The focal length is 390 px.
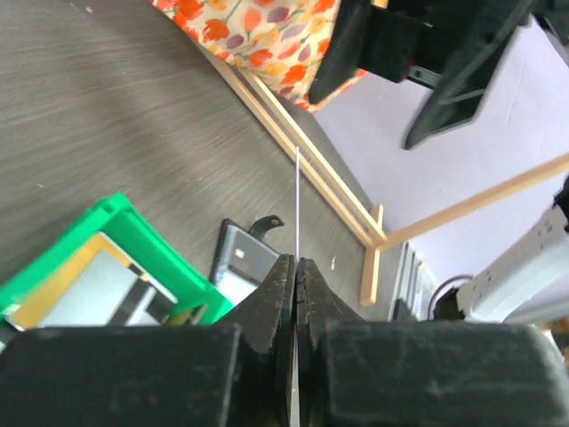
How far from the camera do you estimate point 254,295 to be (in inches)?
3.92

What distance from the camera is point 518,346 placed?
32 mm

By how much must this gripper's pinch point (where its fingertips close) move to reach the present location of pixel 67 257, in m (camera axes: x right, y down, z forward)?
(-0.128, 0.006, 0.074)

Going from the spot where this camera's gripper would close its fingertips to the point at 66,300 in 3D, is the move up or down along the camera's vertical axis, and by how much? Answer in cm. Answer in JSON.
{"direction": "down", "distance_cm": 3.9}

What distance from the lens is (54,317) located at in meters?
0.252

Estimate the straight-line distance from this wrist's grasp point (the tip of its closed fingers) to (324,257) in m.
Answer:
0.447

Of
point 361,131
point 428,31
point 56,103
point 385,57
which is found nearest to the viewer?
point 428,31

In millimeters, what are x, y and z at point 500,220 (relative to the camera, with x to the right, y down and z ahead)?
(467, 14, 808)

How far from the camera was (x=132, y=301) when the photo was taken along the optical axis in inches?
11.74

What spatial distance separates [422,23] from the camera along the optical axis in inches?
10.82

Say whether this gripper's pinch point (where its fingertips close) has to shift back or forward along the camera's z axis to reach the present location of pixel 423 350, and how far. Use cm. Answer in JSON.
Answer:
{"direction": "back", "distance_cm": 11.7}

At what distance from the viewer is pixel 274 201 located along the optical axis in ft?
1.803

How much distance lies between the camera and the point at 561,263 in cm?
44.6

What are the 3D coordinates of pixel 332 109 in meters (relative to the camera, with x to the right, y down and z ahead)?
(0.104, -0.220, 0.813)

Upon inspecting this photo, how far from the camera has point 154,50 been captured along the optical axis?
49.1 cm

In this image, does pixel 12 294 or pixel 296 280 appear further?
pixel 12 294

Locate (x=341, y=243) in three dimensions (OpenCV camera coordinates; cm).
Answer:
(9.8, 5.1, 65.1)

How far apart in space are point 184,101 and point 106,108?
11.9 cm

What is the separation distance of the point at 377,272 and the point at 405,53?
0.427 meters

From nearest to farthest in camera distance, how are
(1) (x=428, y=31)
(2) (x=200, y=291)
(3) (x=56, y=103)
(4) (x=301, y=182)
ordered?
(1) (x=428, y=31)
(2) (x=200, y=291)
(3) (x=56, y=103)
(4) (x=301, y=182)

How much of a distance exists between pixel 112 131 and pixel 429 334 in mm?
410

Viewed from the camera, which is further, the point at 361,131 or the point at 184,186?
the point at 361,131

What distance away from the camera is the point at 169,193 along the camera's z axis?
0.409 meters

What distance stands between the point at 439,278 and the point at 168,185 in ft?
2.421

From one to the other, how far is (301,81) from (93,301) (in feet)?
1.460

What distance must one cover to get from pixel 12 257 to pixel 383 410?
31.4 centimetres
